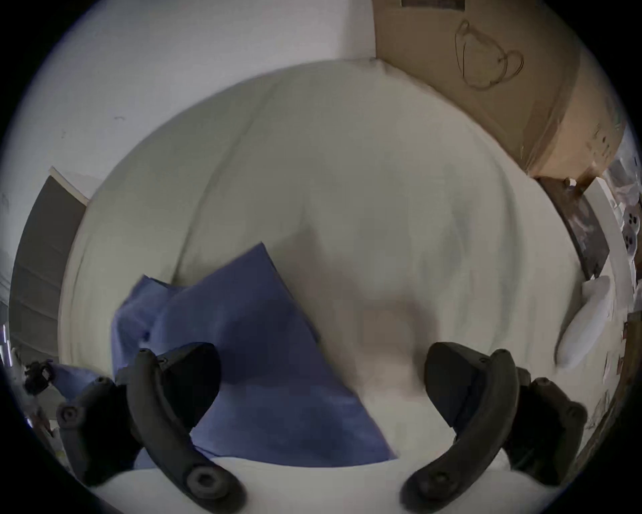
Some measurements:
Tell me how far into the scene the surface at 173,144 sits, measured from the camera. Give it in centimeters.
Answer: 24.5 cm
So how far away from us is the surface at 287,397 in this picture? Give it in centimeters.
Answer: 8.1 cm
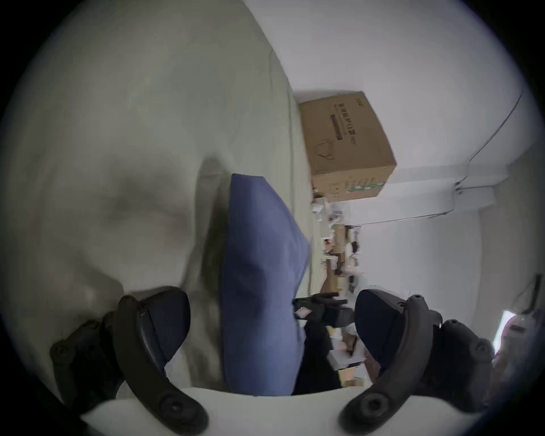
Tell me how far into the scene the surface at 368,261 sits, measured from the camera. Give it in centimeters.
Answer: 262.2 cm
So how far away from us is the surface at 327,191 in this picture? Give it in centimeters.
Answer: 103.7 cm
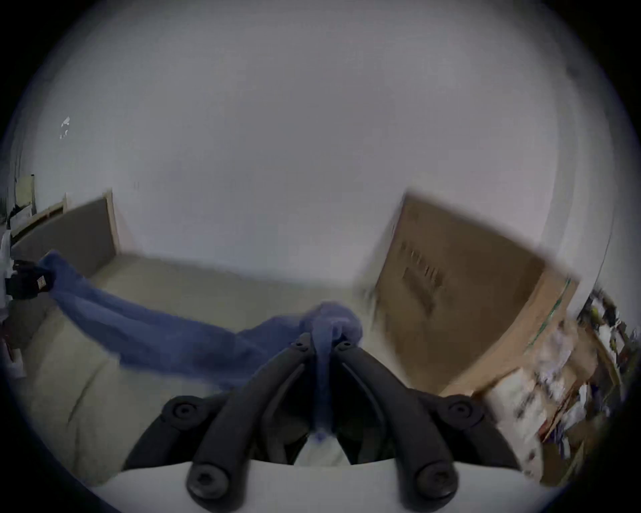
Tell me how far into the scene the surface at 295,270 sits, measured from the camera. Give it in centimeters.
Answer: 84.7 cm
So how far away from us is the surface at 293,187 in this picture? Give it in centimeters.
Answer: 68.3 cm
